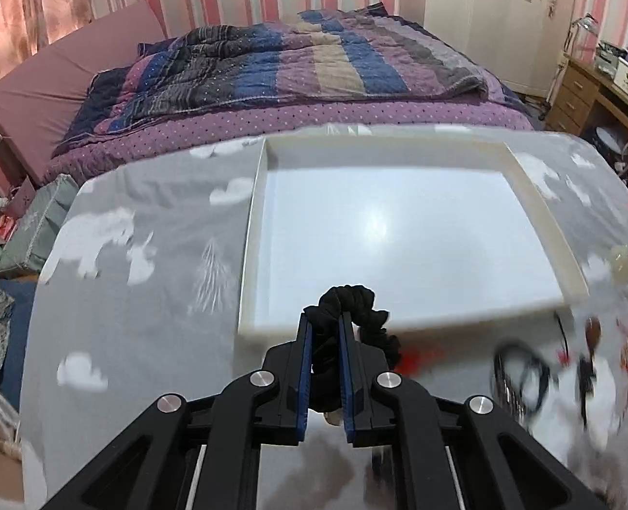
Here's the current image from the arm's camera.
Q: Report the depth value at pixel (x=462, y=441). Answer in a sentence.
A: It's roughly 5.6 centimeters from the lens.
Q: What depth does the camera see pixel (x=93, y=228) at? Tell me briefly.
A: Roughly 31.3 centimeters.
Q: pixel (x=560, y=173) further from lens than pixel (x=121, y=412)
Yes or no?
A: yes
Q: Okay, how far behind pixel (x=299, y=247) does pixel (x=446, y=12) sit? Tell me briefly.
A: About 126.4 centimeters further away.
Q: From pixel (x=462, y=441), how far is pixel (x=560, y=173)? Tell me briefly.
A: Just about 49.0 centimeters.
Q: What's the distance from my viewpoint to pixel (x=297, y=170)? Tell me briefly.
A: Estimated at 34.6 centimeters.
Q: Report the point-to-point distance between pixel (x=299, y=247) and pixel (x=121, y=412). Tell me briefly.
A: Close to 22.7 centimeters.
